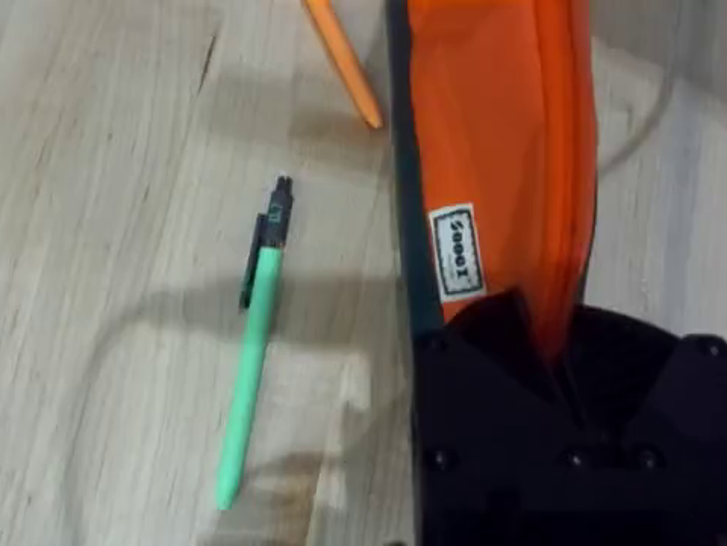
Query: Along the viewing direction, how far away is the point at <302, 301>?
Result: The camera is 25.5 cm from the point at <302, 301>.
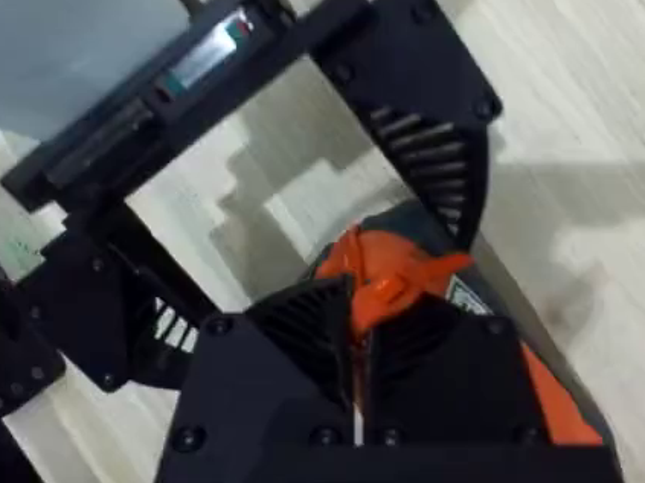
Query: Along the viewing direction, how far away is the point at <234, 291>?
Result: The camera is 36.9 cm from the point at <234, 291>.
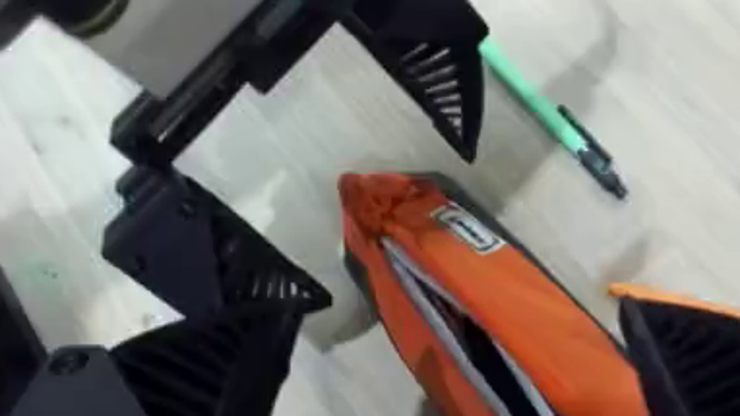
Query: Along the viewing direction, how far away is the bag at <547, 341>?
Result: The camera is 28.6 cm from the bag at <547, 341>.
